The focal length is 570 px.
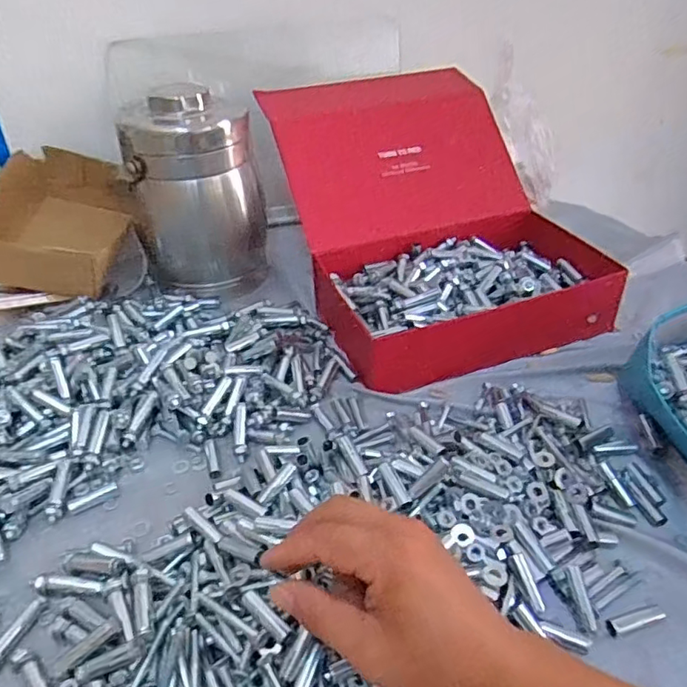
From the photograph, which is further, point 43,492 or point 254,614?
point 43,492

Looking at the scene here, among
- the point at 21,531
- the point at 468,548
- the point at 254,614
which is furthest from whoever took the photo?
the point at 21,531

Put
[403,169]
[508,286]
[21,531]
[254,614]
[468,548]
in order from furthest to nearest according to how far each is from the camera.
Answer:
[403,169] → [508,286] → [21,531] → [468,548] → [254,614]

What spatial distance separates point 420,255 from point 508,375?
7.10 inches

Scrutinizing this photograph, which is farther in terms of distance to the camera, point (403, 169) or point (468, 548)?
point (403, 169)

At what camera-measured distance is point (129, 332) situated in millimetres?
632

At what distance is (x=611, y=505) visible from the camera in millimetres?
461

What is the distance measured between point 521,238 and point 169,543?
1.746 feet

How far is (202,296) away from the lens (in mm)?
706

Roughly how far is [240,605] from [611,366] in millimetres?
437

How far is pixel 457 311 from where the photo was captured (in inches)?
23.63

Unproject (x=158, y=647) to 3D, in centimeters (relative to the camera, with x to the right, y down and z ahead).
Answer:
(-12.0, 19.7, 37.3)

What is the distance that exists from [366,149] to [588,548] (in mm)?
509

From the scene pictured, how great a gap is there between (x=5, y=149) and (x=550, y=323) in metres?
0.717

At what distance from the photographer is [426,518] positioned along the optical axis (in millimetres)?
431

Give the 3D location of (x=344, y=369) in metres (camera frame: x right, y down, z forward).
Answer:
(0.001, 0.028, 0.603)

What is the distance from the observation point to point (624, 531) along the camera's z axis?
1.434 ft

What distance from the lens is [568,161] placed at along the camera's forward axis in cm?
144.0

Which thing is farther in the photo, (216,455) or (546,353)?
(546,353)

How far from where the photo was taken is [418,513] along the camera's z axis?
43.0 cm

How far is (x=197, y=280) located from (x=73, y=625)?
422 millimetres

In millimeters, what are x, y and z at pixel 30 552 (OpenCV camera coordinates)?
(-245, 164, 450)

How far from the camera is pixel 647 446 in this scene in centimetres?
51.1
